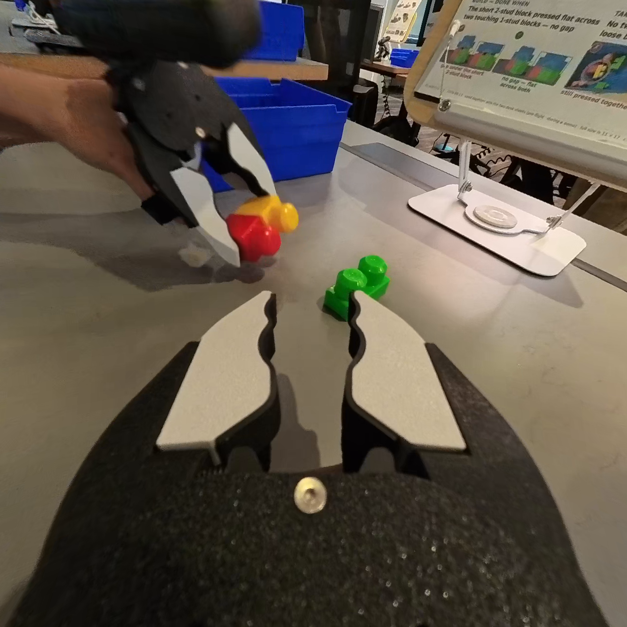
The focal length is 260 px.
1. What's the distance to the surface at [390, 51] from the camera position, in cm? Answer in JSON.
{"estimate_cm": 255.1}
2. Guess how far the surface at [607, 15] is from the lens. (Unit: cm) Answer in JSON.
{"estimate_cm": 23.0}
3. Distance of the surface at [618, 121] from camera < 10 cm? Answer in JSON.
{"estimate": false}
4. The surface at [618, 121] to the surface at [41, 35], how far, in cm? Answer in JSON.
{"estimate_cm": 85.2}
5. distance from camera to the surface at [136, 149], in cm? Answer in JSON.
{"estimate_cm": 17.7}
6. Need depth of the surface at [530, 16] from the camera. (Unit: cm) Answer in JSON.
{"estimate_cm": 25.9}
